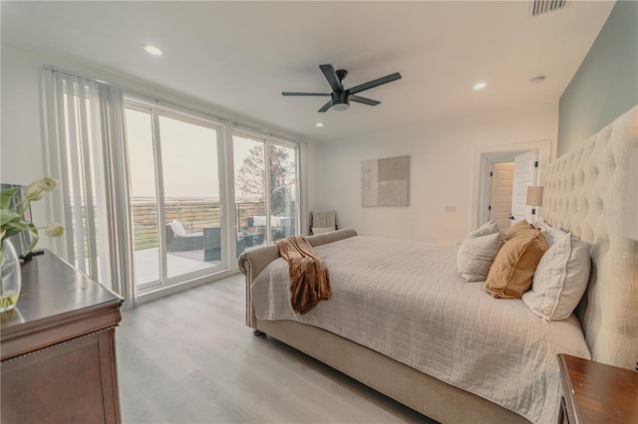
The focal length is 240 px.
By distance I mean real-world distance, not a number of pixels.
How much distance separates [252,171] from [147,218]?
1835 mm

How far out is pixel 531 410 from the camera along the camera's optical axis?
104 cm

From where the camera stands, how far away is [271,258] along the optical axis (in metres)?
2.18

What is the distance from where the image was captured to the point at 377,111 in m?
3.79

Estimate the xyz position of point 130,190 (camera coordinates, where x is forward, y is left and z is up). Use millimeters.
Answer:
(2736, 2164, 245)

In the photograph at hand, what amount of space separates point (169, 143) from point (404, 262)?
3.32 meters

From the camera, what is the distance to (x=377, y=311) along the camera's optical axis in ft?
4.89

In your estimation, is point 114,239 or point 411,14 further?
point 114,239

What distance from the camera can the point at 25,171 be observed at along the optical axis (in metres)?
2.13

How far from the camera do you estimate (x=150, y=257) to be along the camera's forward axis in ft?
10.3

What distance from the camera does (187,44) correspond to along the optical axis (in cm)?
210

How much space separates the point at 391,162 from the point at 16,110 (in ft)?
15.8

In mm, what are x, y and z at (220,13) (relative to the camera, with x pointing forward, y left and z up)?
(1770, 727, 1473)

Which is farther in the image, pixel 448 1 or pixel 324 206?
pixel 324 206

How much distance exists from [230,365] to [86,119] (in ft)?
8.98

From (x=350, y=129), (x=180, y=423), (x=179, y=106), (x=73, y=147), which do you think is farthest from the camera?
(x=350, y=129)

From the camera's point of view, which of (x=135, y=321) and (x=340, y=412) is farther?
(x=135, y=321)

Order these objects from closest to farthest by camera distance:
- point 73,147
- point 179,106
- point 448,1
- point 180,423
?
1. point 180,423
2. point 448,1
3. point 73,147
4. point 179,106

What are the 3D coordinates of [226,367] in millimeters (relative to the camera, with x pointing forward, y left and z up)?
(1811, 699, -1182)

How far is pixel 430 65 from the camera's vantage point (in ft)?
8.07

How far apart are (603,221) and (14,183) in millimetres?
4042

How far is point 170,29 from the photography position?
1.92m

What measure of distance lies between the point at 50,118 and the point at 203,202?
176cm
